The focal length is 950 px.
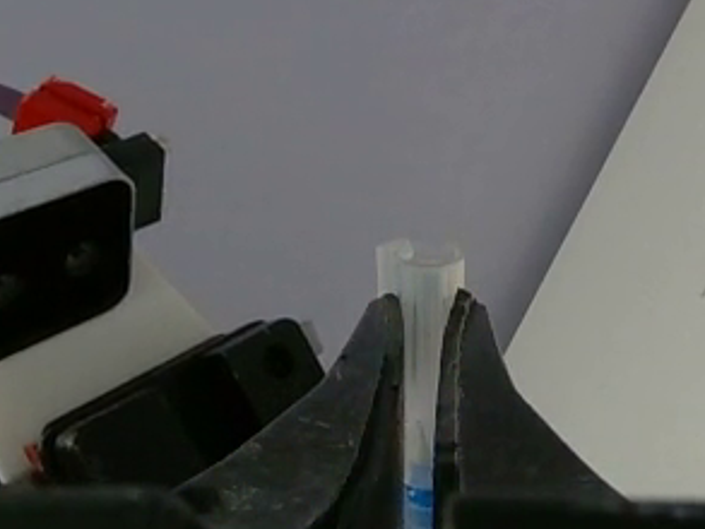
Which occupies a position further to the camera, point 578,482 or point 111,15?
point 111,15

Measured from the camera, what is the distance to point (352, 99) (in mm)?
772

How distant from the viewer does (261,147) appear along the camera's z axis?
767mm

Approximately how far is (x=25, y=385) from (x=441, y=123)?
2.002ft

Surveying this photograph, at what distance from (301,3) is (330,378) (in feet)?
2.217

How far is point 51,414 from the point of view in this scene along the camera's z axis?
0.215 metres

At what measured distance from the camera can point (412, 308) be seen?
0.138 m

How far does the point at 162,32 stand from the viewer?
735 millimetres

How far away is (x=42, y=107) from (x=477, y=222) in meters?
0.611

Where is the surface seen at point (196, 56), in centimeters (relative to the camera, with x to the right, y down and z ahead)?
(-12.0, -16.2, 74.3)

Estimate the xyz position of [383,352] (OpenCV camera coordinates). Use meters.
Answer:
(0.004, 0.011, 0.121)

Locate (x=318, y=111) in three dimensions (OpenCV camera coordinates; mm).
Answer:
(-26, -124, 769)

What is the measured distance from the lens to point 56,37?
2.371 feet

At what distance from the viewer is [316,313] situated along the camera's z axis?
80.3cm

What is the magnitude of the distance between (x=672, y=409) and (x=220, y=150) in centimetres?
39.8

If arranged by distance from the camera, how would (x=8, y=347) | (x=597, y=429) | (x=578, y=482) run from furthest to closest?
(x=597, y=429) > (x=8, y=347) > (x=578, y=482)

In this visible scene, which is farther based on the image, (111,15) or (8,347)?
(111,15)

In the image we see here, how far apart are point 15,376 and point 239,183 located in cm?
56.3

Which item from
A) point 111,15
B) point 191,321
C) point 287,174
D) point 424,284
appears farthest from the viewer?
point 287,174

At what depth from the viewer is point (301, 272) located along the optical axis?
0.795 meters

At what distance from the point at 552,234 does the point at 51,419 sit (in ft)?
2.172

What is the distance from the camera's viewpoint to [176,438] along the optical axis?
0.204m

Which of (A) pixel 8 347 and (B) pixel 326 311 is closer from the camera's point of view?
(A) pixel 8 347
